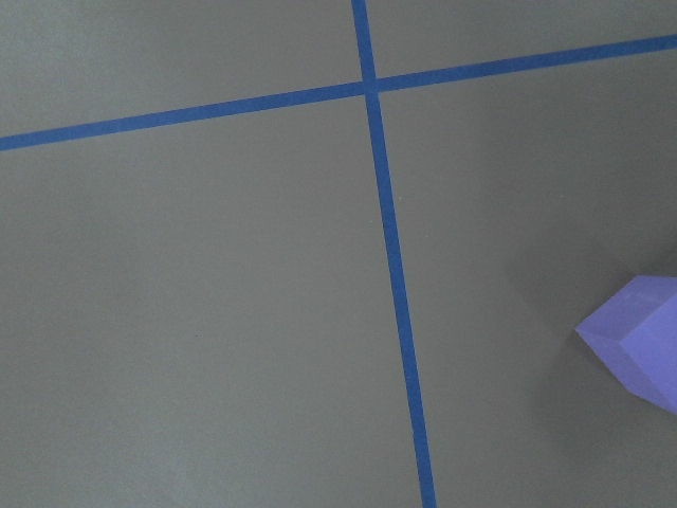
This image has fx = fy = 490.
Estimate how far from the lens the purple block at (643, 339) is.
A. 11.7 in B. 6.4 in
Answer: A
What's the camera's distance to point (308, 26)?
A. 28.4 in B. 14.1 in
Answer: B
What distance is there between point (143, 173) and the purple block at (643, 339)?
A. 28.8 in B. 14.0 in
Answer: B
point (143, 173) further than 8 in from cam
A. Yes B. No
Answer: A
Give me the range from the camera to point (591, 89).
A. 13.9 in B. 109.5 in C. 55.0 in D. 27.6 in
Answer: A
In this picture, how far from the camera is point (76, 76)?
A. 14.4 in B. 6.7 in
Answer: A
Tell me the distance from the camera to point (469, 160).
A. 30.3 in B. 14.1 in C. 6.5 in
Answer: B
